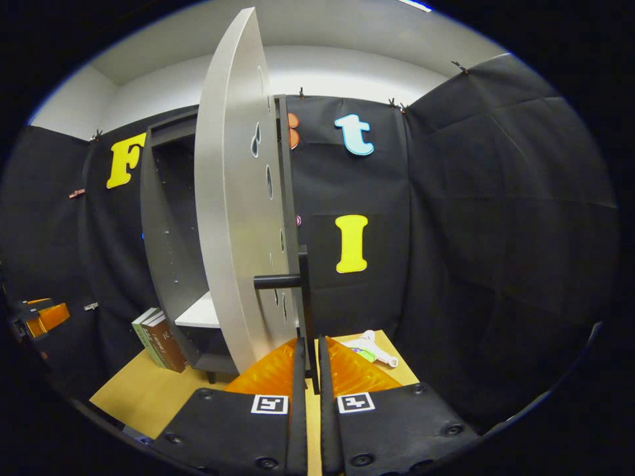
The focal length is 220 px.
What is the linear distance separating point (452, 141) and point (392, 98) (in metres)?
0.591

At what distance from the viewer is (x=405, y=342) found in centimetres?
106.7

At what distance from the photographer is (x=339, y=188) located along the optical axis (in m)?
0.956

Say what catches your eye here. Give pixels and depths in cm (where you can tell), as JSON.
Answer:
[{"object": "plush toy", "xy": [369, 347], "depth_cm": 62.9}, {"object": "door", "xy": [238, 211]}]

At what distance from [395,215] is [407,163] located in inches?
13.19

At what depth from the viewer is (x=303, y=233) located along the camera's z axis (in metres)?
0.947

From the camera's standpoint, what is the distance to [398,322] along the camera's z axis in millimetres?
1150

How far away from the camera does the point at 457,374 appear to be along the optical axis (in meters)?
0.614

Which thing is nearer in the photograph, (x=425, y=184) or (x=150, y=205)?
(x=150, y=205)

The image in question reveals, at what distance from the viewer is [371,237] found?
40.19 inches

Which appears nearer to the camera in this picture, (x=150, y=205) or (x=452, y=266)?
(x=150, y=205)

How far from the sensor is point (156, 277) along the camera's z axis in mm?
360

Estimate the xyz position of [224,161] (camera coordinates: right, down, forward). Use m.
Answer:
(-0.037, -0.035, 0.074)

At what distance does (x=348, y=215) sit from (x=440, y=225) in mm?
439

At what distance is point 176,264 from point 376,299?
0.978 m

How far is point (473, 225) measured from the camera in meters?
0.648

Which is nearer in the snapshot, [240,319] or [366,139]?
[240,319]

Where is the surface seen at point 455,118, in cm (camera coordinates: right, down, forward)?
(58.0, -56.3, 60.2)
